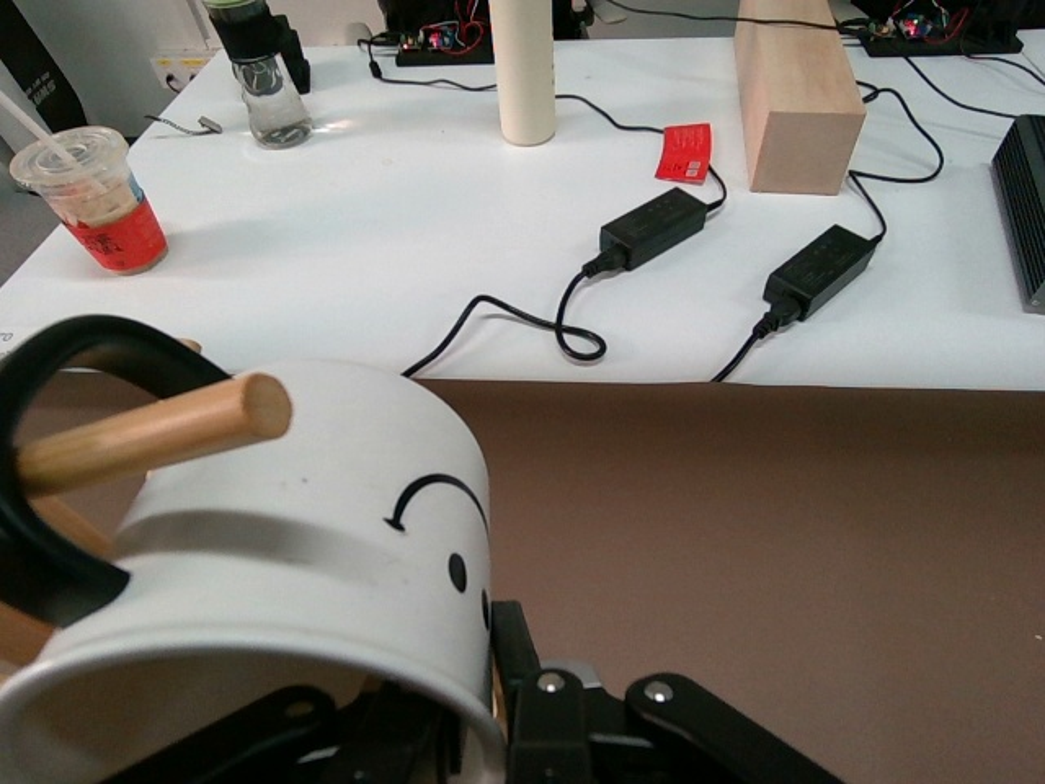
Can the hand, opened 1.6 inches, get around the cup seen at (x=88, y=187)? no
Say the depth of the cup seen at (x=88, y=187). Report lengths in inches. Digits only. 22.8
